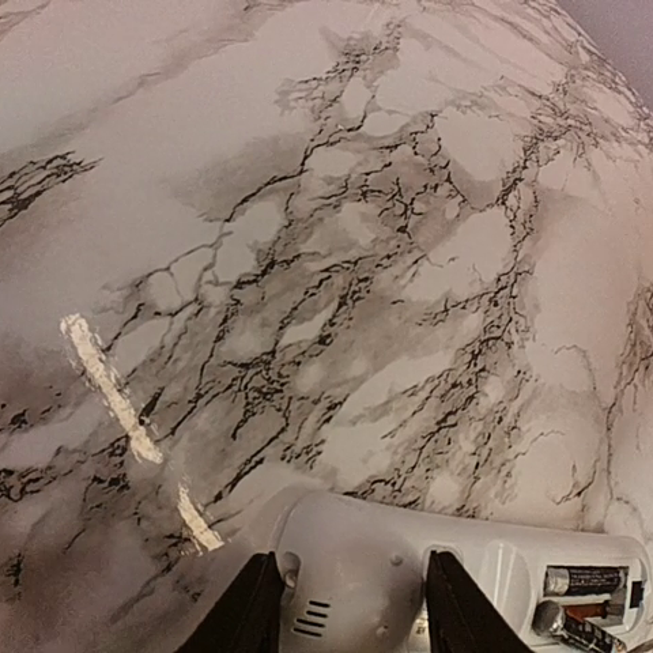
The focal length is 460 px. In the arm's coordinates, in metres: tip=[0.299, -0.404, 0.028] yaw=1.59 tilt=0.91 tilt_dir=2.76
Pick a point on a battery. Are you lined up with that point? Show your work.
Battery: at (565, 581)
Spot straight below the gripper: (353, 574)
Offset right in the image ≈ 0.070 m
Offset up in the image ≈ -0.011 m
Image right, in the arm's axes = (cos(yaw), sin(yaw)) = (cos(1.59), sin(1.59)) = (-0.019, 1.000)
Image up, in the arm's axes = (-sin(yaw), cos(yaw)) = (-1.000, -0.019)
Move = offset right × image right + offset up × image up = 0.070 × (-0.019, 1.000) + (-0.011) × (-1.000, -0.019) = (0.010, 0.070) m
Goal = tip + move = (0.299, -0.404) + (0.010, 0.070) = (0.309, -0.334) m
Length of the move = √(0.010² + 0.070²) = 0.071 m
Lined up (within 0.02 m)? 0.071 ≥ 0.02, so no
